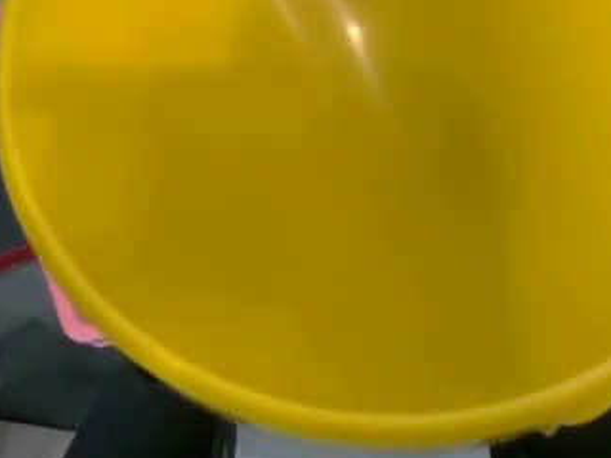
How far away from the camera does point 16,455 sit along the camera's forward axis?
91.3cm

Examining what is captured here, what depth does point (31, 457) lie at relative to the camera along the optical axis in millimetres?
922

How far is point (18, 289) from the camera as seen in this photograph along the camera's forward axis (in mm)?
1139

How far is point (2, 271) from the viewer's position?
1.12 m

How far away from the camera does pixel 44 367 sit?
1129 mm
